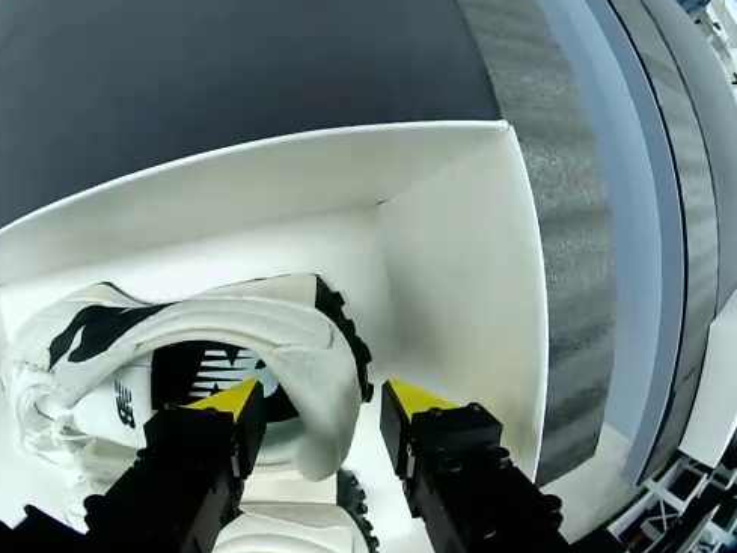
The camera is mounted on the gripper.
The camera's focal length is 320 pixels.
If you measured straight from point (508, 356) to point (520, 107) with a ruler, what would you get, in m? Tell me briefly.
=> In the real scene, point (508, 356) and point (520, 107) are separated by 0.229 m, point to point.
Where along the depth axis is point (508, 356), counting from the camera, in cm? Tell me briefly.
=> The depth of point (508, 356) is 8.4 cm.
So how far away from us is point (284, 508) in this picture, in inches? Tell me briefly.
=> Measured from the camera, point (284, 508) is 6.6 in away.
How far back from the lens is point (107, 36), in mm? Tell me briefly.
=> The camera sees point (107, 36) at a depth of 149 mm.
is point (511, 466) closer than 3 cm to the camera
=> No
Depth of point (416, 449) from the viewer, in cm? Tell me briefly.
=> In this image, the depth of point (416, 449) is roughly 7.6 cm.
